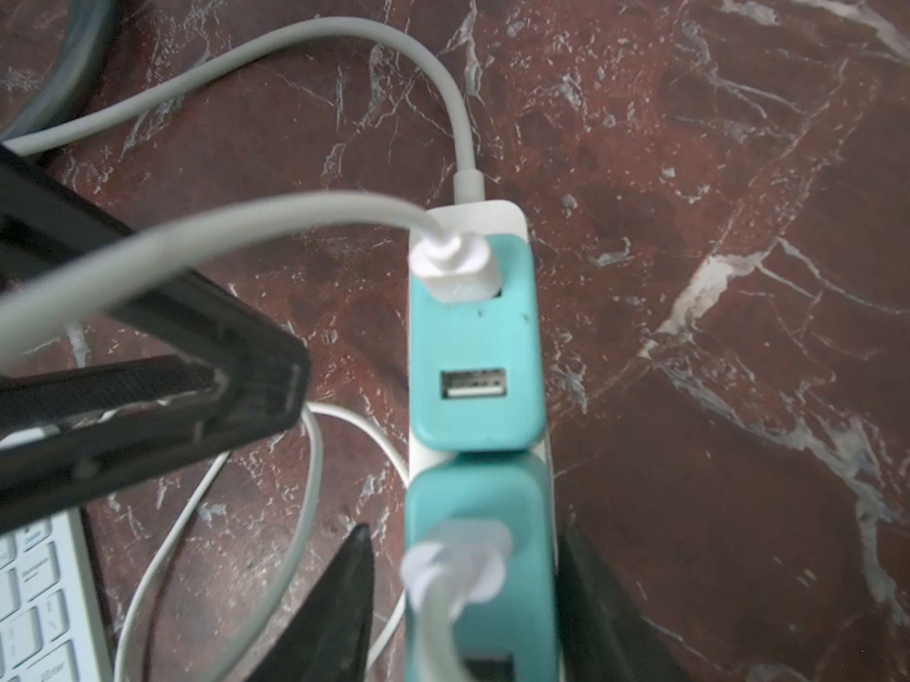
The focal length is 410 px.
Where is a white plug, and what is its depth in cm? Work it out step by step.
Pixel: (457, 279)
Endpoints: (413, 274), (496, 262)
Span in pixels = √((496 - 413)² + (274 - 262)²) = 84 px
Physical span ≈ 1.5 cm
Distance from the camera = focal length · physical span / span in pixels = 410 · 1.5 / 84 = 7.3 cm
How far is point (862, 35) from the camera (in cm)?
15.7
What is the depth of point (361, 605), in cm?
8.3
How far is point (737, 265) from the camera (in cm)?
14.3
